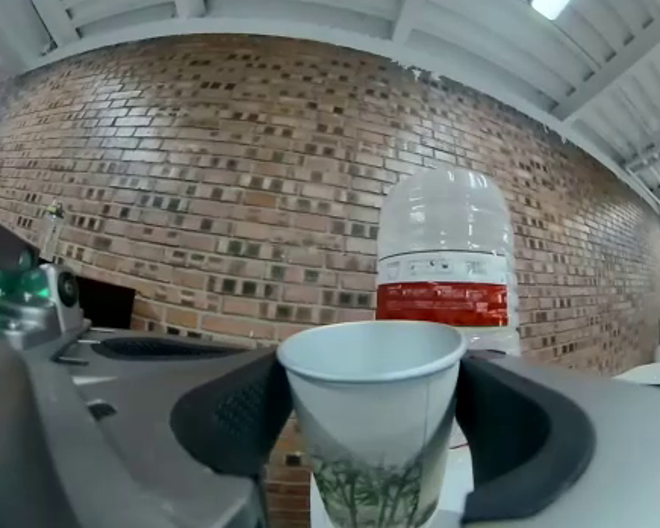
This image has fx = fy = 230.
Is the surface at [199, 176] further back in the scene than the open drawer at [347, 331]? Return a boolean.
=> no open drawer in view
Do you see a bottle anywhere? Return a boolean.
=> true
